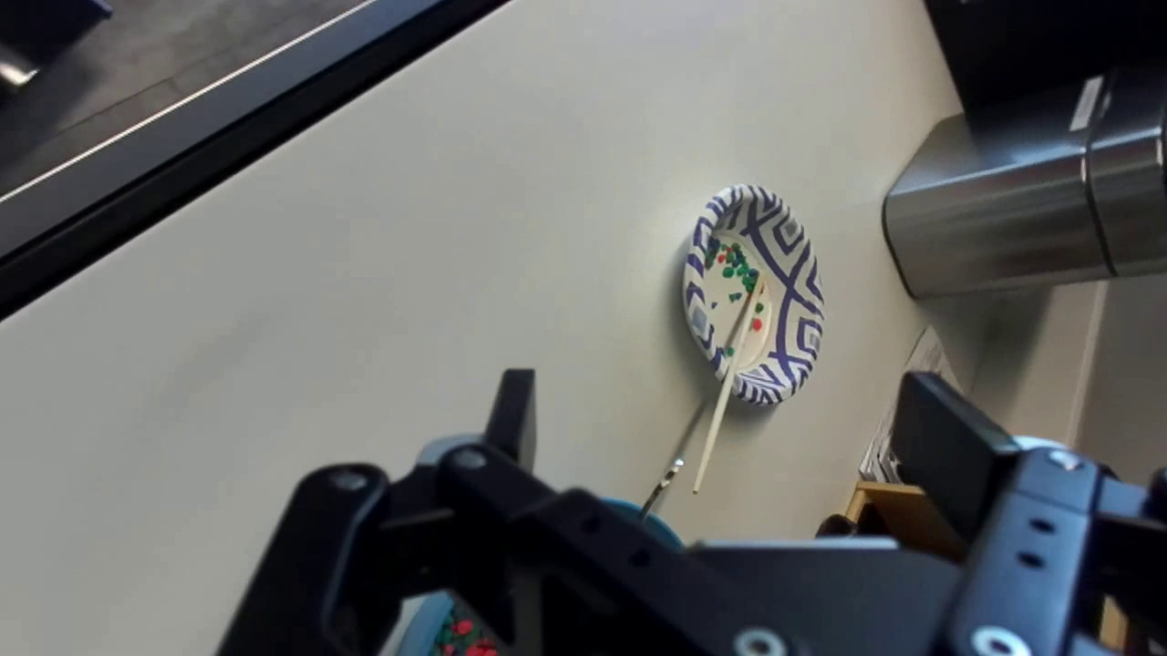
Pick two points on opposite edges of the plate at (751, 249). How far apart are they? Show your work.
Real size ≈ 14.7 cm
Opposite edges: (734, 185), (770, 404)
Size in the image = sqrt((770 - 734)^2 + (404 - 185)^2) = 222 px
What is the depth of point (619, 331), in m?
0.410
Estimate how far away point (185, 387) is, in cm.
25.9
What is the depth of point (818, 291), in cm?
49.5
